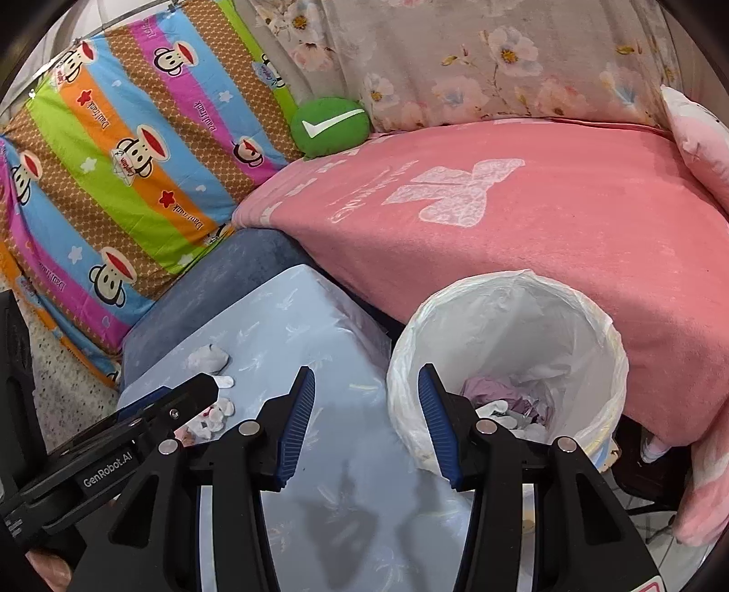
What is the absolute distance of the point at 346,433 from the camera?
26.5cm

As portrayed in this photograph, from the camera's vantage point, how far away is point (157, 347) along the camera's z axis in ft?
2.010

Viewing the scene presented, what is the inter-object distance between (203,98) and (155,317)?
2.732 feet

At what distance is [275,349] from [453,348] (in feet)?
0.838

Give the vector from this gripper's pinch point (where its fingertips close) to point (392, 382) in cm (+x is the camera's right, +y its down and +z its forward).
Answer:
(2.4, 3.6, 13.5)

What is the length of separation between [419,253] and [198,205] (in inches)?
35.67

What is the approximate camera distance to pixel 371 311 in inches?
26.55

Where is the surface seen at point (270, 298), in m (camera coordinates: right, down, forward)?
(-0.180, -0.015, 0.511)

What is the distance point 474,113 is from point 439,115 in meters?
0.148

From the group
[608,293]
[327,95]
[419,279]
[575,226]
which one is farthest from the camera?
[327,95]

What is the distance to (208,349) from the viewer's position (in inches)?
15.64

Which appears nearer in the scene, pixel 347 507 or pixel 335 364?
pixel 347 507

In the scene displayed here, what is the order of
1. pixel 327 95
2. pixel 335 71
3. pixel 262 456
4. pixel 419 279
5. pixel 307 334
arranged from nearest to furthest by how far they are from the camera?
pixel 262 456, pixel 307 334, pixel 419 279, pixel 335 71, pixel 327 95

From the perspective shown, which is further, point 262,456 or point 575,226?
point 575,226

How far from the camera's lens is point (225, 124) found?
830mm

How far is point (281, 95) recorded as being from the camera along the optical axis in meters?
0.953

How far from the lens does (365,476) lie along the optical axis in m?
0.225

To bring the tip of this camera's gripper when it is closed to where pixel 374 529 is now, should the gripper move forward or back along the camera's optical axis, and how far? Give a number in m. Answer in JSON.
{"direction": "forward", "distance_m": 0.055}

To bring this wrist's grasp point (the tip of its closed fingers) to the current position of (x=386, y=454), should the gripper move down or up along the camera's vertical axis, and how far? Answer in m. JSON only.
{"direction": "down", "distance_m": 0.099}

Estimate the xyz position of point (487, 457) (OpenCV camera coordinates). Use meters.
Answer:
(0.034, 0.043, 0.067)

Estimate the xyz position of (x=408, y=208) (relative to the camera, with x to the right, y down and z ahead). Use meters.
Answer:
(0.069, -0.163, 0.446)

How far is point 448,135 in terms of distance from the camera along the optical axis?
0.715 metres

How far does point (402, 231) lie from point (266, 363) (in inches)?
11.17

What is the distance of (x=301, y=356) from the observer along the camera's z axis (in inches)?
14.58

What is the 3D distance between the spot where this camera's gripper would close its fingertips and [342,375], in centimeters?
19.9

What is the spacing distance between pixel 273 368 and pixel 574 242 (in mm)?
429

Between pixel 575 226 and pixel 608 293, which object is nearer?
pixel 608 293
